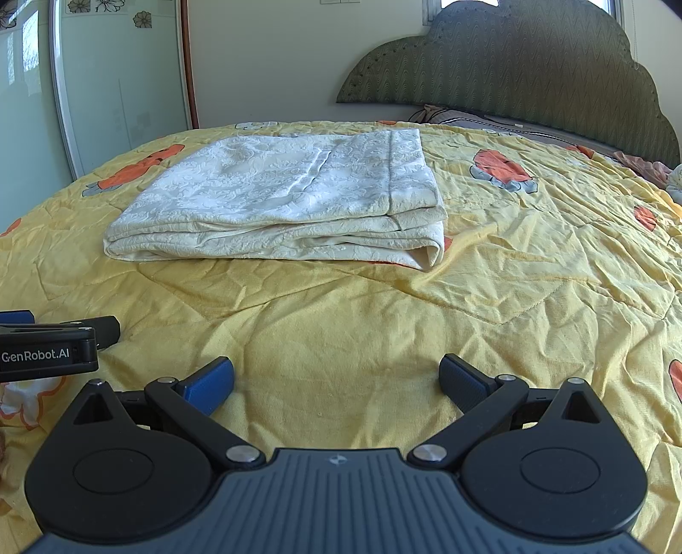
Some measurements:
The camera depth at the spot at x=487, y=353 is 6in.
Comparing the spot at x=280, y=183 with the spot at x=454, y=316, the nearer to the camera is the spot at x=454, y=316.
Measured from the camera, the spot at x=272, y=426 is 5in away.
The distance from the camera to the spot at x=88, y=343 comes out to 4in.
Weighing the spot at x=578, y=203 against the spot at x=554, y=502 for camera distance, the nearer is the spot at x=554, y=502.
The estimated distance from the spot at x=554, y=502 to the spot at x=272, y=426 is 4in.
